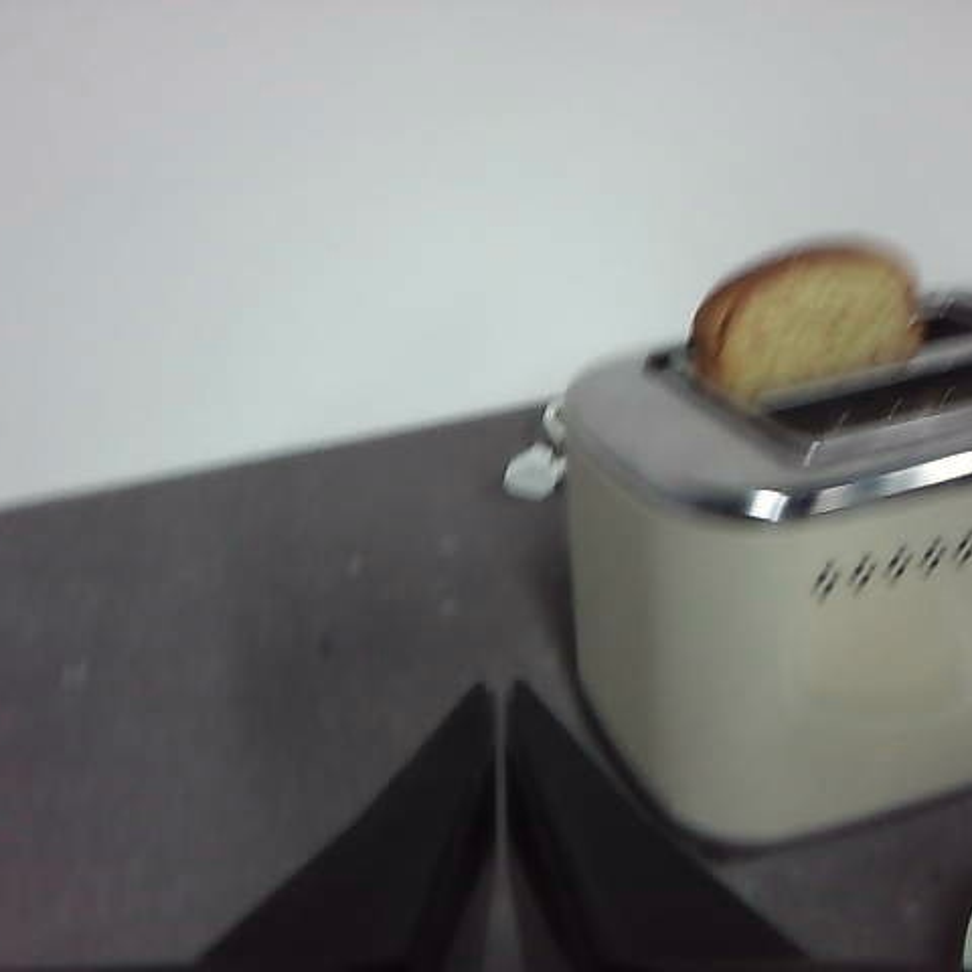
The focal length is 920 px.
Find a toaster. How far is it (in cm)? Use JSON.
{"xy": [853, 588], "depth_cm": 31.3}
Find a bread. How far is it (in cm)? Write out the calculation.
Location: (831, 308)
Endpoints: (693, 346), (914, 287)
Apparent size = √((914 − 693)² + (346 − 287)²) = 229 px
Real size ≈ 10.0 cm
Distance from the camera = focal length × real size / apparent size = 920 × 10.0 / 229 = 40.2 cm
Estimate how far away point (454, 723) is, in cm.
10.8
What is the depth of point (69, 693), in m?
0.533
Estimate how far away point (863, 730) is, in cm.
35.1
